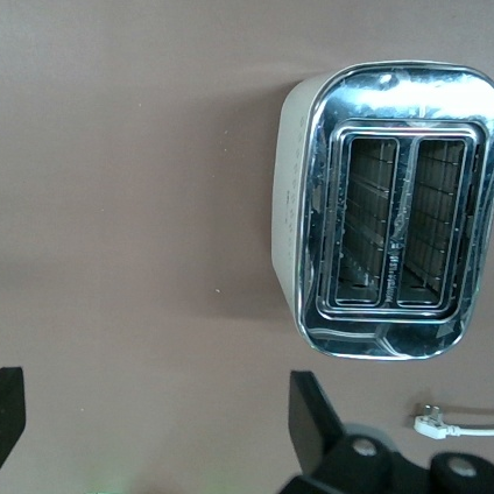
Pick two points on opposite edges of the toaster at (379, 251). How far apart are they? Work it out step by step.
Real span ≈ 24.4 cm
Endpoints: (370, 357), (397, 62)
Apparent span = √((397 - 370)² + (357 - 62)²) = 296 px
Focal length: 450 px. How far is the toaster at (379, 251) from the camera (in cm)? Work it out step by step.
Distance from the camera = focal length × real span / apparent span = 450 × 24.4 / 296 = 37.1 cm
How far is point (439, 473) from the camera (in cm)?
9.5
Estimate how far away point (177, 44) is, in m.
0.504
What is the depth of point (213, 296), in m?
0.576
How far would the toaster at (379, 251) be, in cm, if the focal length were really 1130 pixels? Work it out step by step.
Distance from the camera = focal length × real span / apparent span = 1130 × 24.4 / 296 = 93.1 cm
